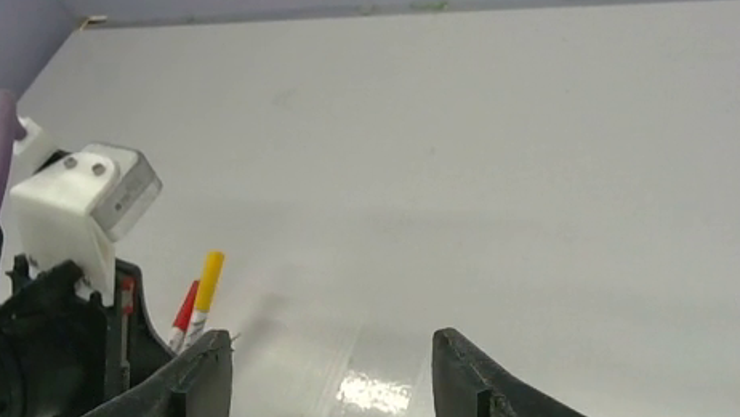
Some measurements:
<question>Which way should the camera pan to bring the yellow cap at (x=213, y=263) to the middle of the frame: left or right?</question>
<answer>left</answer>
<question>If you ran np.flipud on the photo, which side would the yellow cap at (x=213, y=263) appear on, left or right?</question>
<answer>left</answer>
